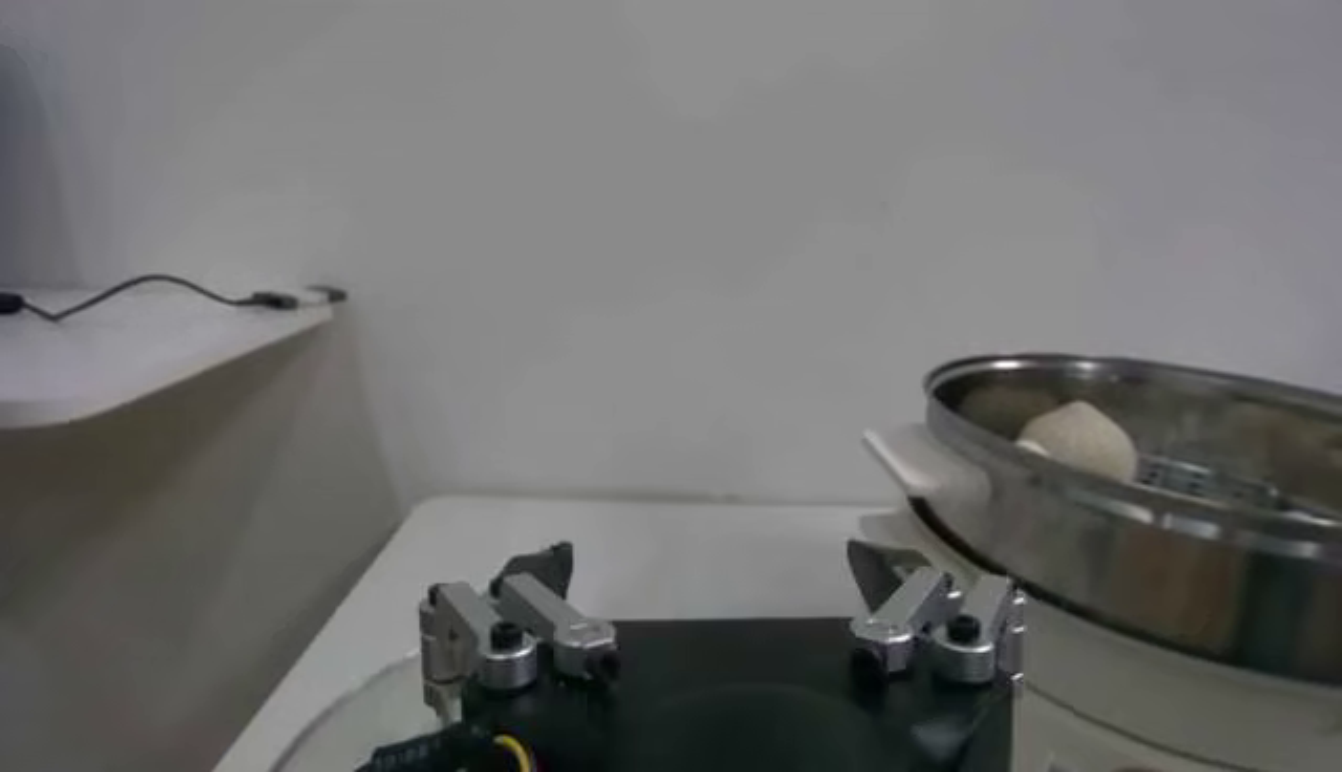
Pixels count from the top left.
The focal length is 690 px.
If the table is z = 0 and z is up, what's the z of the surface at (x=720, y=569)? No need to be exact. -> It's 0mm up.
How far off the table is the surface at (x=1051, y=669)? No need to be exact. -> It's 118mm up.
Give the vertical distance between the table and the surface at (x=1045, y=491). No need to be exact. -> Its height is 210mm.
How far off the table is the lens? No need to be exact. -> It's 347mm up.
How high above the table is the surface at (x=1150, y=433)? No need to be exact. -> Its height is 175mm.
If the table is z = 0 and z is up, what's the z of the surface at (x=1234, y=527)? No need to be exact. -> Its height is 219mm.
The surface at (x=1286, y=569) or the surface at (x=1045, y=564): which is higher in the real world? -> The surface at (x=1286, y=569) is higher.
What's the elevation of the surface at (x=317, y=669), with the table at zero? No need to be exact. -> It's 0mm up.
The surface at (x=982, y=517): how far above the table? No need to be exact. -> It's 182mm up.
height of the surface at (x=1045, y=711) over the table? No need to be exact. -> Its height is 92mm.
